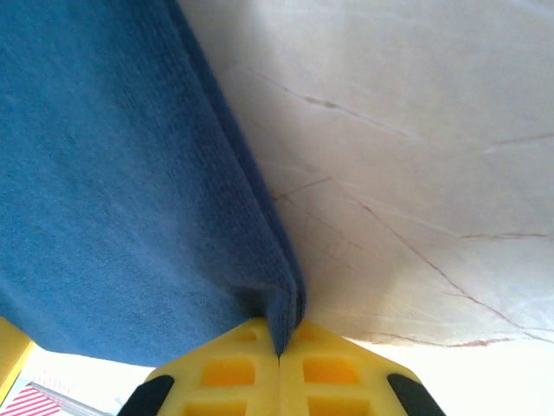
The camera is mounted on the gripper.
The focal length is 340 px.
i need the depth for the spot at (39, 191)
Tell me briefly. The distance between the lens and the spot at (39, 191) is 8.5 cm.
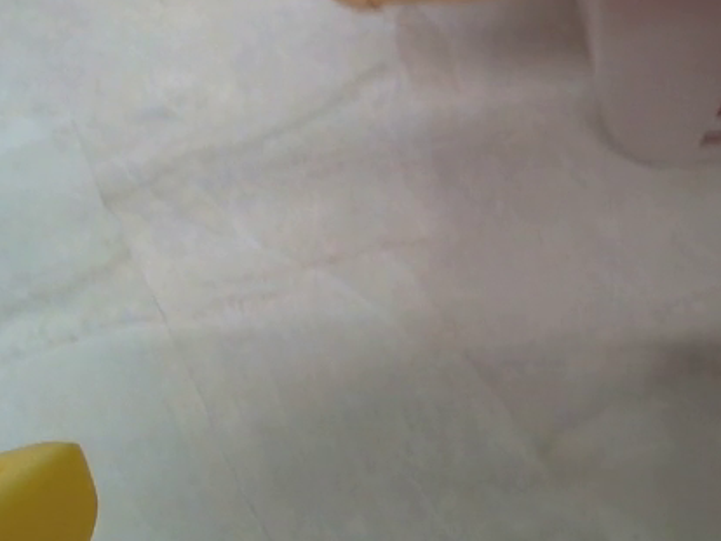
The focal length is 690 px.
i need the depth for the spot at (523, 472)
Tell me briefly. The distance between the lens and the spot at (523, 472) is 14.3 cm.
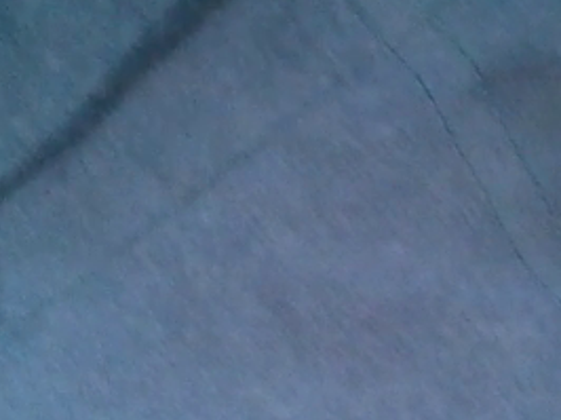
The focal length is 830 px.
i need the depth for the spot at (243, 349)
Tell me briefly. The distance between the lens and the spot at (243, 349) is 13.0 cm.
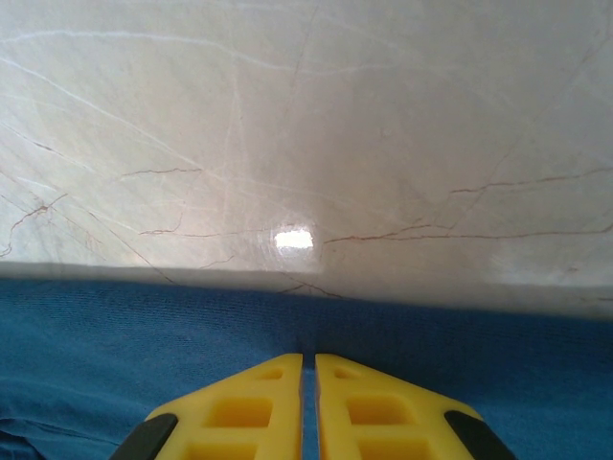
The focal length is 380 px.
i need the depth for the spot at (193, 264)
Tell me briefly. The distance between the lens and the spot at (193, 264) is 10.2 cm.
